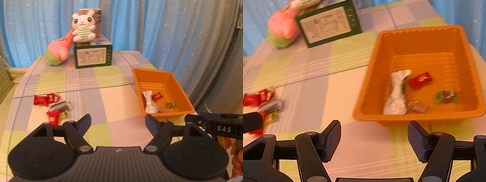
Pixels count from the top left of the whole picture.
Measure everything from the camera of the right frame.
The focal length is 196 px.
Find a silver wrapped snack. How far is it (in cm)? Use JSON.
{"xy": [397, 93], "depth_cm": 38.9}
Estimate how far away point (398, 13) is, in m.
0.708
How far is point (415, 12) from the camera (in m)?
0.685
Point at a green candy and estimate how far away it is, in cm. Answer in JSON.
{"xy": [447, 96], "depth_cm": 36.2}
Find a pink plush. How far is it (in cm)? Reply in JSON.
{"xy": [282, 28], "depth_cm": 65.9}
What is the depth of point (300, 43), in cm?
71.3
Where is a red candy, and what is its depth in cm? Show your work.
Location: (420, 80)
Edges: (410, 85), (430, 76)
Size in the image = sqrt((430 - 410)**2 + (85 - 76)**2) = 22 px
Physical size ~ 4.8 cm
Depth = focal length * physical size / size in the image = 196 * 4.8 / 22 = 42.8 cm
